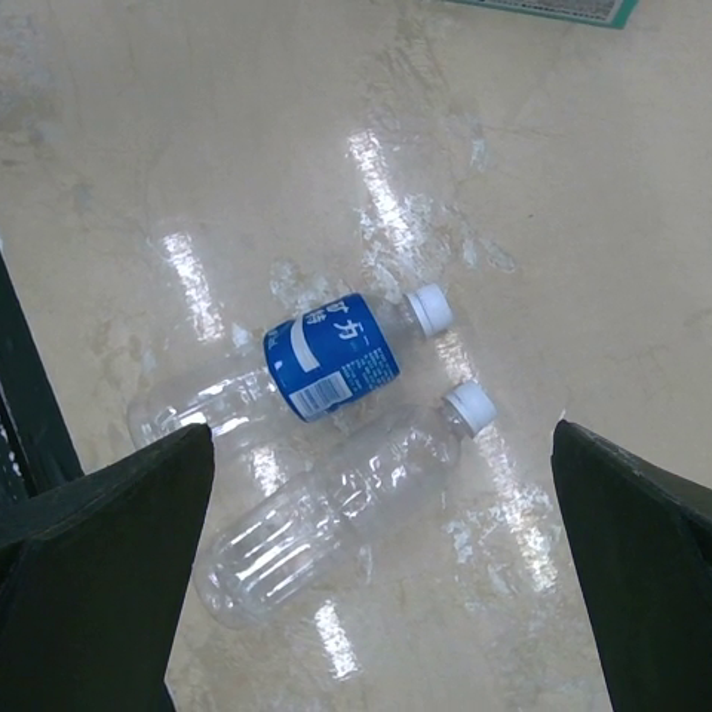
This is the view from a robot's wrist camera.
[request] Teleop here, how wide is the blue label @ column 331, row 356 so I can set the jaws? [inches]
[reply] It measures about 3 inches.
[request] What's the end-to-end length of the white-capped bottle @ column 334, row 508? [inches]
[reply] 8 inches.
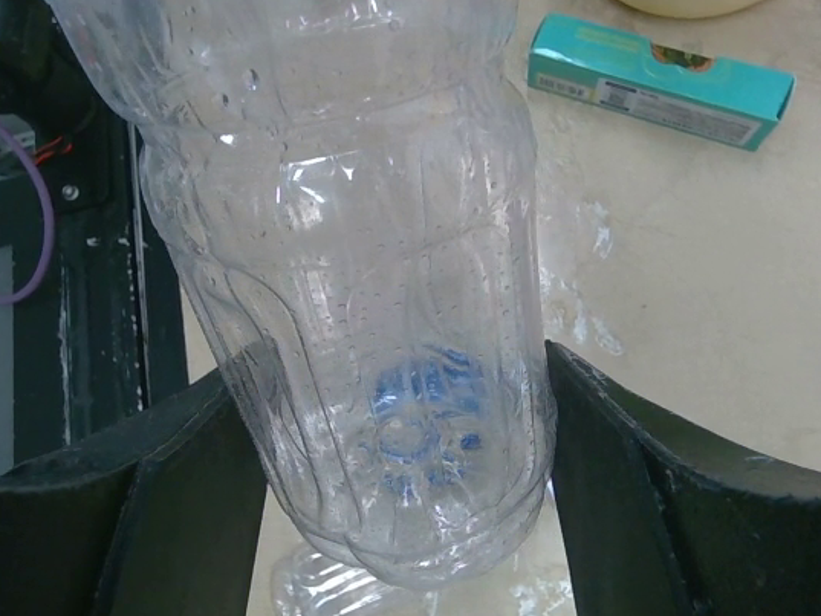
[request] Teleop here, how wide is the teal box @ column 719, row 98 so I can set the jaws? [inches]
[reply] It measures about 2 inches.
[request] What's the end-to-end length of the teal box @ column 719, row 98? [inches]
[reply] 7 inches.
